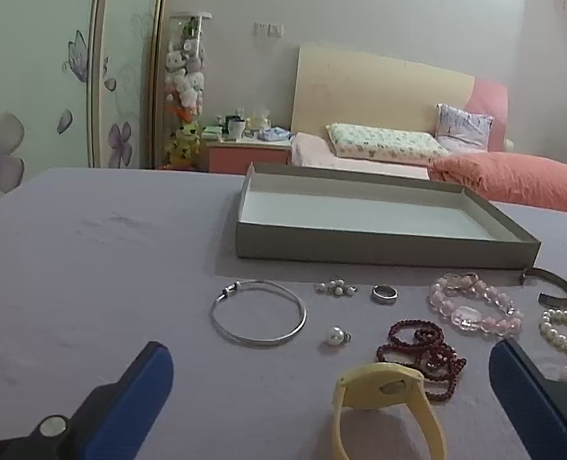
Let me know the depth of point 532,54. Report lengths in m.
2.188
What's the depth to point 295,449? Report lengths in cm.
17.4
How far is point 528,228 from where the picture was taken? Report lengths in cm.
50.2
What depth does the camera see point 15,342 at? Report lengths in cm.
21.6
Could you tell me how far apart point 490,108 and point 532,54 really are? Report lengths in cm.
62.4
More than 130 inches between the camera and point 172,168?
no
